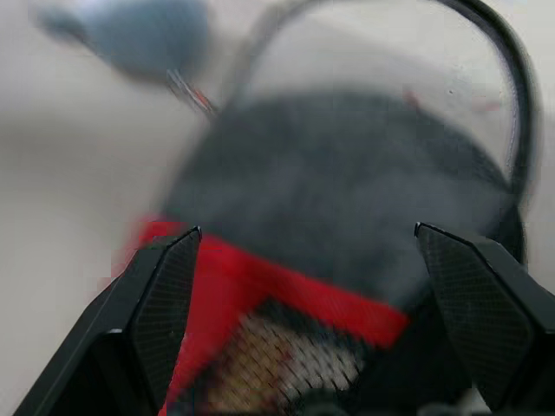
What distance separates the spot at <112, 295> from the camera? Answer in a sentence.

In this image, the depth of the spot at <112, 295> is roughly 6.5 cm.

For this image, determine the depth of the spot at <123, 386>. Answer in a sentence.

Measured from the camera, the spot at <123, 386> is 6.1 cm away.

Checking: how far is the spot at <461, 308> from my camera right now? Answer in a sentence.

Seen from the camera, the spot at <461, 308> lies at a depth of 8.1 cm.

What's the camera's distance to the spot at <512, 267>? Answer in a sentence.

In camera coordinates, the spot at <512, 267> has a depth of 7.1 cm.

